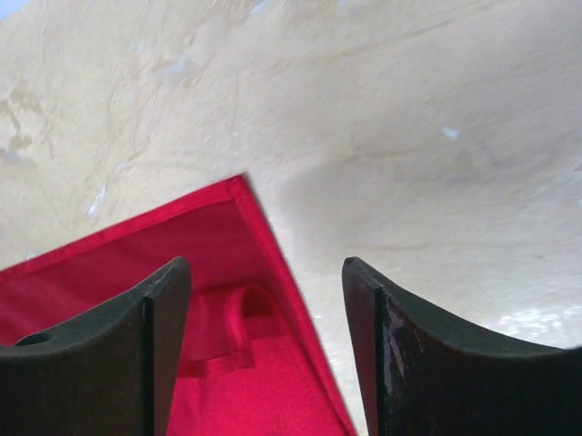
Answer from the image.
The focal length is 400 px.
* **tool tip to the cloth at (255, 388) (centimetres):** 11.0
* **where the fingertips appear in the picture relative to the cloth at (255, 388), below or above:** above
